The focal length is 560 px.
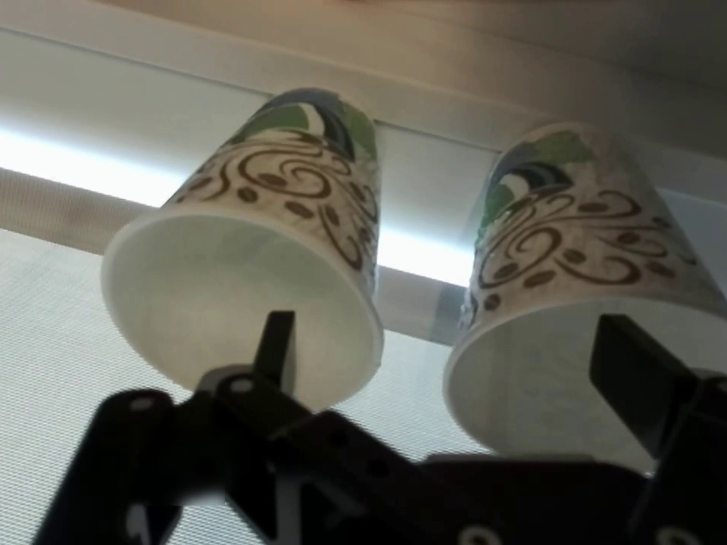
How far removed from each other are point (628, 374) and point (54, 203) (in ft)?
0.837

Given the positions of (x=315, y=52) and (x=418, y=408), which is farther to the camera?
(x=315, y=52)

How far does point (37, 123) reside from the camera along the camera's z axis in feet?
0.919

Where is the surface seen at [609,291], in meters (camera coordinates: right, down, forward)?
(0.062, 0.005, 0.144)

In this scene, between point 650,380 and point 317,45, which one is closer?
point 650,380

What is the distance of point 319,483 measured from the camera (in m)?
0.085

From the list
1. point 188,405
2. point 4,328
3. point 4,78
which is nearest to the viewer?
point 188,405

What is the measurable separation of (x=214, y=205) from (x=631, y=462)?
150mm

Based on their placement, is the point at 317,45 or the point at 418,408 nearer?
the point at 418,408

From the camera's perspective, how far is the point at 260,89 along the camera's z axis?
9.92 inches

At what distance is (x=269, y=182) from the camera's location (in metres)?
0.161

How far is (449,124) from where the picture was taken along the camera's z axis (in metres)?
0.249

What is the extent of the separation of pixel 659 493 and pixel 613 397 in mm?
79

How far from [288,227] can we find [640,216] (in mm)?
108

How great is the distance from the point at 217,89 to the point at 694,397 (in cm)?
22.3

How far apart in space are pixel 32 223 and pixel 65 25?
9.1 centimetres

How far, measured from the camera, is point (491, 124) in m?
0.245

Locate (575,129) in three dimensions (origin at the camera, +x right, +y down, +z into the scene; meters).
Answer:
(0.086, -0.058, 0.229)

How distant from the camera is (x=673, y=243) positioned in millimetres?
166

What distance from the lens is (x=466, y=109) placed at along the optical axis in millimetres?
244

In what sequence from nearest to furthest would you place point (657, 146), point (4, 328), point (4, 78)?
point (4, 328)
point (657, 146)
point (4, 78)

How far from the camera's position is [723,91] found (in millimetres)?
315

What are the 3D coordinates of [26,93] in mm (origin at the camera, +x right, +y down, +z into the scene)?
(-168, -89, 270)
